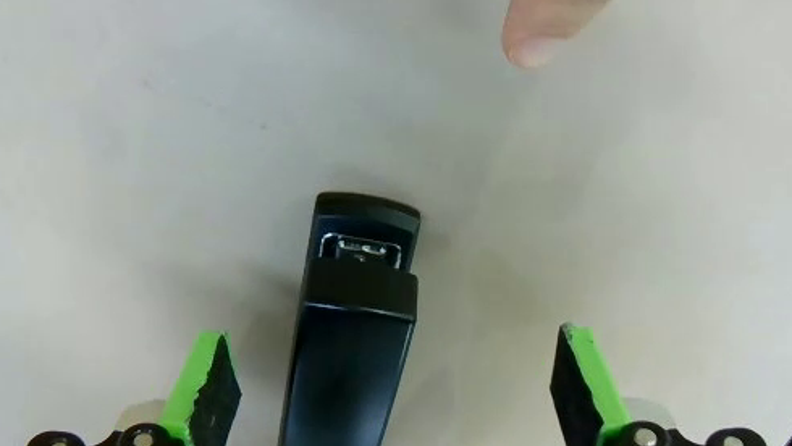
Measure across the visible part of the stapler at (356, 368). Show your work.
Actual size ≈ 2.8 cm
Opposite edges: (290, 359), (402, 375)
Size in the image = √((402 − 290)² + (375 − 359)²) = 113 px
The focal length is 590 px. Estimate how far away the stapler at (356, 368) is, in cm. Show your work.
Depth = focal length × actual size / size in the image = 590 × 2.8 / 113 = 14.6 cm
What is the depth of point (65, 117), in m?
0.173
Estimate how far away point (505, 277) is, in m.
0.188
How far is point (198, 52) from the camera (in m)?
0.170
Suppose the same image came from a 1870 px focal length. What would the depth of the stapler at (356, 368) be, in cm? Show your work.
Depth = focal length × actual size / size in the image = 1870 × 2.8 / 113 = 46.3 cm
